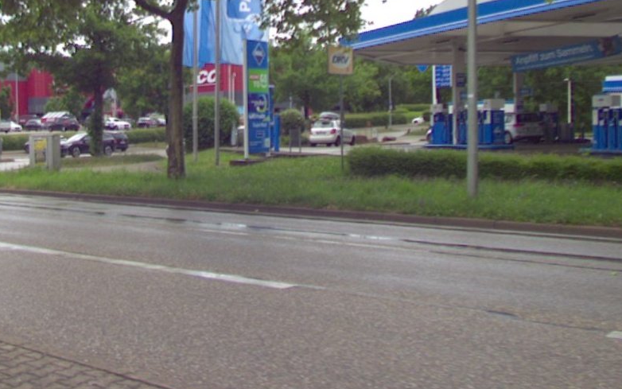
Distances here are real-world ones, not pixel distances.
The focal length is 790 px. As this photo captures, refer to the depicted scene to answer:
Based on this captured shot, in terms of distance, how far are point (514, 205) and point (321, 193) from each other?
12.3 feet

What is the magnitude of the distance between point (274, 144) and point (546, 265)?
765 inches

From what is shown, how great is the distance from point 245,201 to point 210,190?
139cm

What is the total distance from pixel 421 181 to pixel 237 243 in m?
6.84

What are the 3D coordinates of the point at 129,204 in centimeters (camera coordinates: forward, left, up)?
(1870, 433, -26)

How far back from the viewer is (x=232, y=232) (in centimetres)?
1316

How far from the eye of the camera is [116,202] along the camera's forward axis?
62.6 feet

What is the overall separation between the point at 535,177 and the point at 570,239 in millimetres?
6508

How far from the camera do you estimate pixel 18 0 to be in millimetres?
17184

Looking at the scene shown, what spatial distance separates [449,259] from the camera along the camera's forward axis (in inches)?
417

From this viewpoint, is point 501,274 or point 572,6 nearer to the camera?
point 501,274

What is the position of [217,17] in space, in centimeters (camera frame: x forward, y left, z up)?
(2660, 312, 582)

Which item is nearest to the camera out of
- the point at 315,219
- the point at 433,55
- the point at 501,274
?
the point at 501,274

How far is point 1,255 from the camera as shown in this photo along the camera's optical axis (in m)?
10.0

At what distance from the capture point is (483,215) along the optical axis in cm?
1466

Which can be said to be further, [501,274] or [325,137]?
[325,137]

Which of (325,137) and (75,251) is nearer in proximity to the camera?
(75,251)

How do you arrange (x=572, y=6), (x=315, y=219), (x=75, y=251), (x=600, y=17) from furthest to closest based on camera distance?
(x=600, y=17), (x=572, y=6), (x=315, y=219), (x=75, y=251)

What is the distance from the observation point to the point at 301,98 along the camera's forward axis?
58.7 metres

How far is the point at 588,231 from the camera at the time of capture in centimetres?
1350

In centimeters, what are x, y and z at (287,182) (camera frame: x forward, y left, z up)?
(1956, 60, 29)

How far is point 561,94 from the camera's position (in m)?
70.2

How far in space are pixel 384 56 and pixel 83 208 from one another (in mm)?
26727
